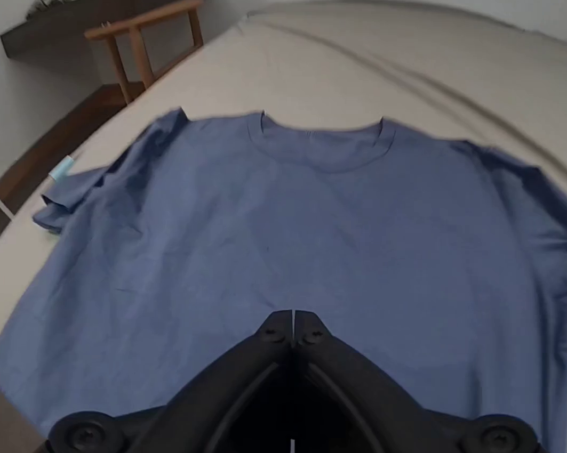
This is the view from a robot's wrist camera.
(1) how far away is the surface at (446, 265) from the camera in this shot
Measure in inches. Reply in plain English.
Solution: In this image, the depth of the surface at (446, 265) is roughly 9.3 inches.
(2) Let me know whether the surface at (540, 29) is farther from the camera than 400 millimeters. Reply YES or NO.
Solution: YES
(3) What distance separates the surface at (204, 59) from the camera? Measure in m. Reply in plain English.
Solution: Looking through the camera, the surface at (204, 59) is about 0.632 meters away.
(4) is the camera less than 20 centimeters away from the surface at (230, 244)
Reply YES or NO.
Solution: NO
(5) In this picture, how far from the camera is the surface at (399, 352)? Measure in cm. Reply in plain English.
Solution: Seen from the camera, the surface at (399, 352) lies at a depth of 20.0 centimeters.
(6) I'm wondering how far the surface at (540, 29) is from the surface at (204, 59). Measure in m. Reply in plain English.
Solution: The surface at (204, 59) and the surface at (540, 29) are 1.443 meters apart.
